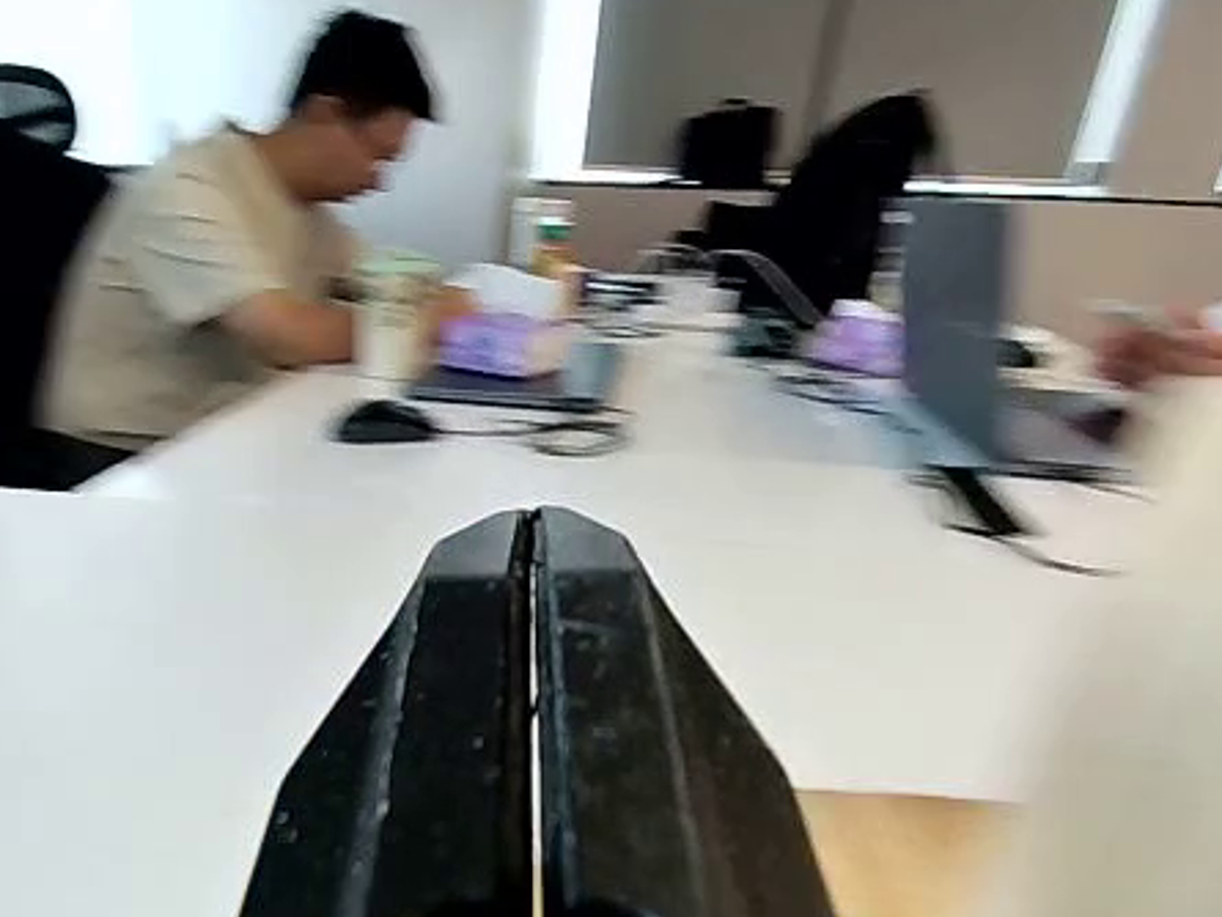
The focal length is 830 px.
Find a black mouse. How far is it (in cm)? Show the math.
Position in the image: (369, 424)
Edge pixels: (339, 422), (432, 422)
Apparent span = 432 - 339 = 93 px
Real span ≈ 8.7 cm
Depth = focal length * real span / apparent span = 830 * 8.7 / 93 = 77.6 cm
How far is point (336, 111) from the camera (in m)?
1.129
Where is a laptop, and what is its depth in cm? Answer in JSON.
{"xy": [583, 385], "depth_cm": 94.3}
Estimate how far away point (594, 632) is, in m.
0.070
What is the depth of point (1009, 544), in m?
0.613
